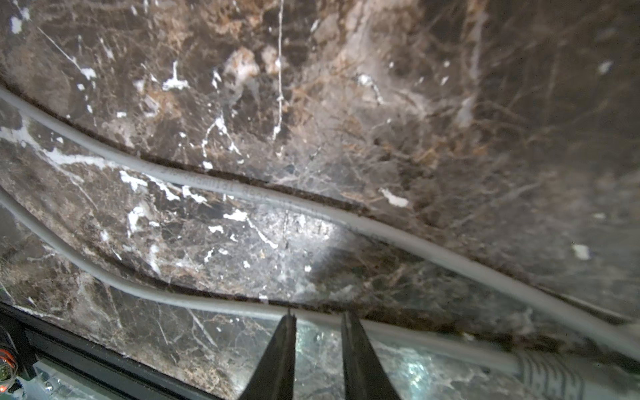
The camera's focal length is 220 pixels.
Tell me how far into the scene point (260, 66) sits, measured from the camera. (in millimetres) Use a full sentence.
The camera sees point (260, 66) at a depth of 86 millimetres.

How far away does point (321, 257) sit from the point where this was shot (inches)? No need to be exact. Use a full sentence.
The depth of point (321, 257) is 4 inches.

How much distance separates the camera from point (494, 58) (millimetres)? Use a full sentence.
In camera coordinates, point (494, 58) has a depth of 64 millimetres.

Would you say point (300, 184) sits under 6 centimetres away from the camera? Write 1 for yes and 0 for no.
0

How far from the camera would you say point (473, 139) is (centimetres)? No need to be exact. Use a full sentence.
Point (473, 139) has a depth from the camera of 7 centimetres.

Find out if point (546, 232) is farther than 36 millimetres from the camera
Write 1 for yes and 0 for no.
1

